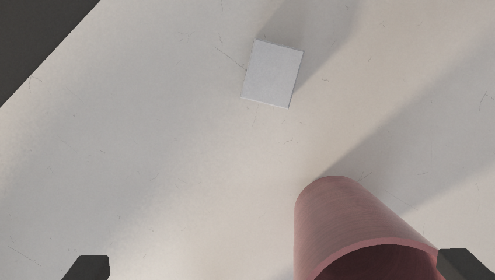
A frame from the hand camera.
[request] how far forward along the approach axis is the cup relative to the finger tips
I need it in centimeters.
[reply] approx. 4.9 centimeters
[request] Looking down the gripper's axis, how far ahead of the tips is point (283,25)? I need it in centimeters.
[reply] approx. 13.4 centimeters
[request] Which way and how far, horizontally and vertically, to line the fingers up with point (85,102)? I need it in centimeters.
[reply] 10.7 centimeters to the left; 2.9 centimeters up
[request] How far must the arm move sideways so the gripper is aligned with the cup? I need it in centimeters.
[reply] 3.9 centimeters to the right
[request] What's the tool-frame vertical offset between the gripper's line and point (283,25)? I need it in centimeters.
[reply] 7.5 centimeters up
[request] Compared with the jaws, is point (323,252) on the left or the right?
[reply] right
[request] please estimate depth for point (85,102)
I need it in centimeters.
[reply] approx. 25.0 centimeters
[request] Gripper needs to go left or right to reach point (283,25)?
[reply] right
